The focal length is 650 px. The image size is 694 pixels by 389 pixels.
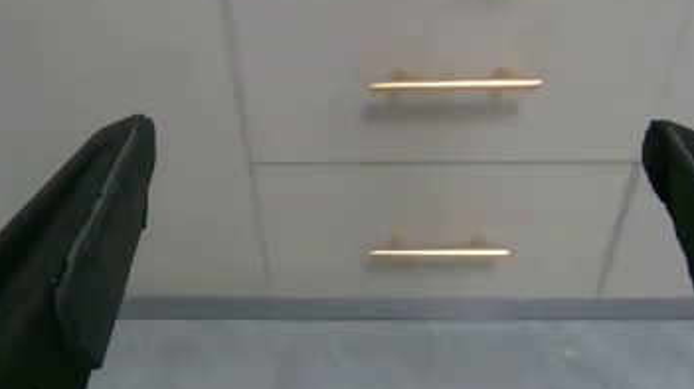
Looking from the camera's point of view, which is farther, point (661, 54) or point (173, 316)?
point (173, 316)

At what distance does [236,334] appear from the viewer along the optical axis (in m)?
0.835

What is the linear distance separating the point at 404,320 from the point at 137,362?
0.336 meters

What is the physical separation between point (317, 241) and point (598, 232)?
12.72 inches

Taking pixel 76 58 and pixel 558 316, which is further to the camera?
pixel 558 316

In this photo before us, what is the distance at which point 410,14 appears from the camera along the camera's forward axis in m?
0.557

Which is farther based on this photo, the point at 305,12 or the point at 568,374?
the point at 568,374

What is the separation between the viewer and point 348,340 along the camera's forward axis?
2.674 ft

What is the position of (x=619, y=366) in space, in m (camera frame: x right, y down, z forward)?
(0.325, 0.204, 0.778)

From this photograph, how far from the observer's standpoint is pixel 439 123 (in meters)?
0.638

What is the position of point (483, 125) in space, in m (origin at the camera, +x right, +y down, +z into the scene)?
(0.135, -0.069, 0.638)

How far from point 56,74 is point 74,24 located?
0.062 m

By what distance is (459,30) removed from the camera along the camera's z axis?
0.567m

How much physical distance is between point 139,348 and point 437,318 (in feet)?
1.243

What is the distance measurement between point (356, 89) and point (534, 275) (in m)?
0.359

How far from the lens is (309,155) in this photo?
667 mm

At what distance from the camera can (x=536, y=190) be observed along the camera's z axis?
69.8cm

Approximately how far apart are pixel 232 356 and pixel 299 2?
18.23 inches

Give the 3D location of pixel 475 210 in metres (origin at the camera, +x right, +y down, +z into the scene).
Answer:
(0.142, 0.017, 0.719)

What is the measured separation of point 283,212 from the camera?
730 mm

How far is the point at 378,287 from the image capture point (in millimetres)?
831
